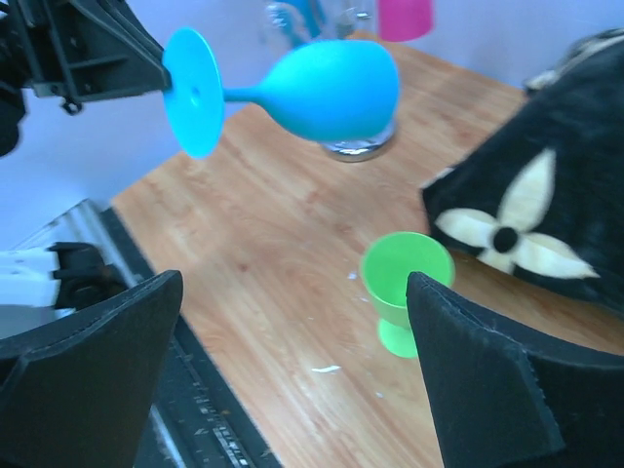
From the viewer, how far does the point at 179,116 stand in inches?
9.75

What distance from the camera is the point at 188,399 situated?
503 millimetres

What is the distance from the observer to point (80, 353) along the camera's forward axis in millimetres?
83

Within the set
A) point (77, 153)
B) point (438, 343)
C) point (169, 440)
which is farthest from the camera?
point (77, 153)

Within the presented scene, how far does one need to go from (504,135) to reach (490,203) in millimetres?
84

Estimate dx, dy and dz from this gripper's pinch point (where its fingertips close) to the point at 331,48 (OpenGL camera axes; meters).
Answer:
(0.023, 0.157, -0.135)

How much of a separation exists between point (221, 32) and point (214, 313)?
562 millimetres

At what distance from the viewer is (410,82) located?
2.505 ft

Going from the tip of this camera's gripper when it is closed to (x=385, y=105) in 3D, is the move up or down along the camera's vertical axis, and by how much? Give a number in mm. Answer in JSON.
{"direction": "up", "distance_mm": 120}

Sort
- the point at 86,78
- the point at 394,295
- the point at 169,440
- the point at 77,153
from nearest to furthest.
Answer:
1. the point at 86,78
2. the point at 394,295
3. the point at 169,440
4. the point at 77,153

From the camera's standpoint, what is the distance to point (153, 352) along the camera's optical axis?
122 millimetres

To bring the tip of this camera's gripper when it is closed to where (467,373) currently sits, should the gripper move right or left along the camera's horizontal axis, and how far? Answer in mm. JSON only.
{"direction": "right", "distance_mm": 45}

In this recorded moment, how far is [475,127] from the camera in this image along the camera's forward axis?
2.167 feet

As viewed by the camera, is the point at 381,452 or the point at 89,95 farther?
the point at 381,452

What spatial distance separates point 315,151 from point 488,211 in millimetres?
381

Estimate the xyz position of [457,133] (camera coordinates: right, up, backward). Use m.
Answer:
(0.261, 0.173, -0.662)

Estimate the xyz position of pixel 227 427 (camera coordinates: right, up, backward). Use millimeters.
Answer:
(-102, -246, -473)

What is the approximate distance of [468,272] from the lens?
0.517 metres

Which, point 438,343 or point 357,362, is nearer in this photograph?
point 438,343

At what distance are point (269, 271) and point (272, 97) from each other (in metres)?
0.360

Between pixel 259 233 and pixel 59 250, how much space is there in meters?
0.283

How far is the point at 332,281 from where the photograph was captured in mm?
555

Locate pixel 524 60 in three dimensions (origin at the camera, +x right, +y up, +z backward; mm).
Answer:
(376, 298, -655)

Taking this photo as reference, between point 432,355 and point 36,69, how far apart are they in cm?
30.8

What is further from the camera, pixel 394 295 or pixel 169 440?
pixel 169 440

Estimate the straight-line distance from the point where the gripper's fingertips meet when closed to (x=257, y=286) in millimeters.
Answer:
439

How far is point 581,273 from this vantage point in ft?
1.166
